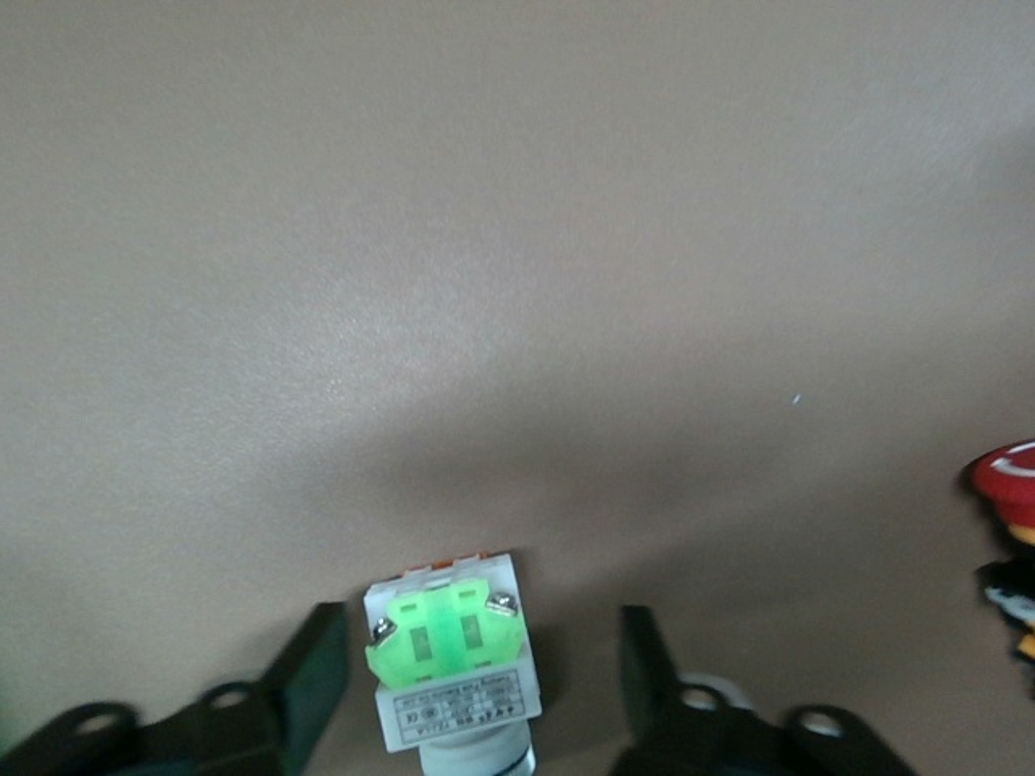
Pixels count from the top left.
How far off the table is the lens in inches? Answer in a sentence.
The lens's height over the table is 6.7 in.
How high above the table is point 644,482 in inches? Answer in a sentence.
Measured up from the table, point 644,482 is at 0.0 in.
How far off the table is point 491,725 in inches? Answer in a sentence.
Point 491,725 is 0.8 in above the table.
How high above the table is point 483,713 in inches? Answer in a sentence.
Point 483,713 is 0.8 in above the table.
